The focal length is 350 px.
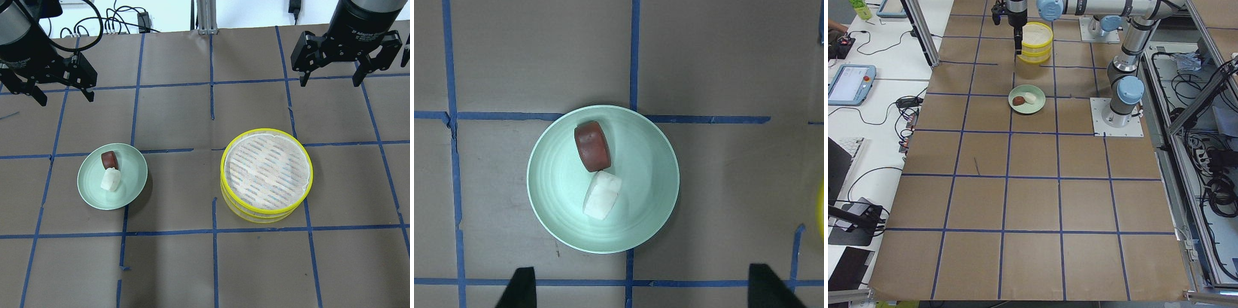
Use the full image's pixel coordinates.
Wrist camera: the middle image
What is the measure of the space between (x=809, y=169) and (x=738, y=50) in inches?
7.68

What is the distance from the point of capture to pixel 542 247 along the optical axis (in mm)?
496

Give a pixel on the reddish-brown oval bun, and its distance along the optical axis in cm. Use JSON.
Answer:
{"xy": [593, 146], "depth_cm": 43.2}

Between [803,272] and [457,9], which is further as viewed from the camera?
[803,272]

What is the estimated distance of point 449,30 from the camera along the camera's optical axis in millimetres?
441

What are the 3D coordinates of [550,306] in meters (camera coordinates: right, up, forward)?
(-0.101, -0.223, 0.512)

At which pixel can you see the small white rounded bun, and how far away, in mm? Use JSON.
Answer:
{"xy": [601, 195], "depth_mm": 433}

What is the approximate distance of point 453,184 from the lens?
475mm

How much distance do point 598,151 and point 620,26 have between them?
0.16m

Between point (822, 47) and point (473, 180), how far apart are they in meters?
0.50

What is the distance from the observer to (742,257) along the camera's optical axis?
0.51 meters

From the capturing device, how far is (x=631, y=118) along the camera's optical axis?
45.1 cm

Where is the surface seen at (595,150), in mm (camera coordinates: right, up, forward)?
(-29, 5, 433)

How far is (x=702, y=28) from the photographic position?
0.45 metres

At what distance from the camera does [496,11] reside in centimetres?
43.9

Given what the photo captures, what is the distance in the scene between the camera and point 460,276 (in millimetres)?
499

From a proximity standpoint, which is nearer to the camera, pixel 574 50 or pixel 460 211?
pixel 574 50

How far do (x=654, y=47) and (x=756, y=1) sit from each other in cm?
14.3
